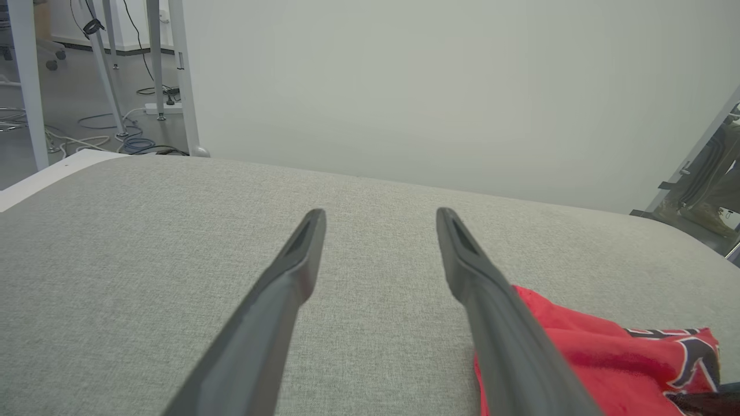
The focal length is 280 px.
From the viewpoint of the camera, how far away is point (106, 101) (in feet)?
4.884

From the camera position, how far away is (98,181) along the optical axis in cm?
34.2

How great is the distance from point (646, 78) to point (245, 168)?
0.804 m

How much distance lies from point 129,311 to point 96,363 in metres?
0.039

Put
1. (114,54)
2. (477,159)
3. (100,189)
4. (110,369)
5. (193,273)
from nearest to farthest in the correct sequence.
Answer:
(110,369) < (193,273) < (100,189) < (477,159) < (114,54)

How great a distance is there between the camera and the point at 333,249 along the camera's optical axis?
29.1cm

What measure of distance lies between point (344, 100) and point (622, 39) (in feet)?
1.854

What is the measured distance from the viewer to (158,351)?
0.186 metres

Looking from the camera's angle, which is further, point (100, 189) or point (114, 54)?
point (114, 54)

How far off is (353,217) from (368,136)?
1.175 feet

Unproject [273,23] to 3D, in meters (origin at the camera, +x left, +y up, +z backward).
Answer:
(0.189, 0.337, -0.545)

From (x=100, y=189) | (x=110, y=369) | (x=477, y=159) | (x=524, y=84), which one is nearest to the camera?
(x=110, y=369)

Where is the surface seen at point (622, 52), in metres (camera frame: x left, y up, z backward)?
(-0.506, 0.288, -0.545)

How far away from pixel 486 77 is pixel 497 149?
0.550ft

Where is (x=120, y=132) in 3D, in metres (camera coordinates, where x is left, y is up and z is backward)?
(1.084, 0.280, -1.188)

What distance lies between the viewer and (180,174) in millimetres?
377

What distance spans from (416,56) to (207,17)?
41.9 cm

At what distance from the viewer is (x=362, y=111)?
2.065 feet

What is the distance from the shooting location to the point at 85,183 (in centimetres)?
33.9

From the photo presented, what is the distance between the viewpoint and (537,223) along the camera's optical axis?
1.375 ft

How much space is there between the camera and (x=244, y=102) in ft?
2.077

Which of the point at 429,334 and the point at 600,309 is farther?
the point at 600,309

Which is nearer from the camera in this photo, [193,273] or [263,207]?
[193,273]
